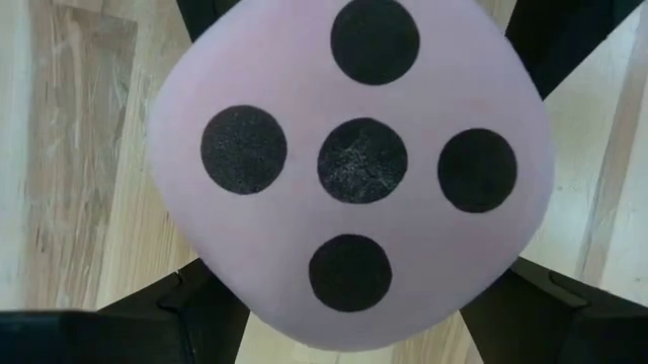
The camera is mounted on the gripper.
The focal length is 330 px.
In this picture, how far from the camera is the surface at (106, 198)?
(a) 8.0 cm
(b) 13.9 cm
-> b
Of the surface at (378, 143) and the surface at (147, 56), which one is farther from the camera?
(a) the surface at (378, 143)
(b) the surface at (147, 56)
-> b
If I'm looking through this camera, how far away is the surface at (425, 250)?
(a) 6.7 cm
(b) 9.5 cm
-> a
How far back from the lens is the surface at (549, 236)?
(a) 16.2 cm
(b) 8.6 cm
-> a
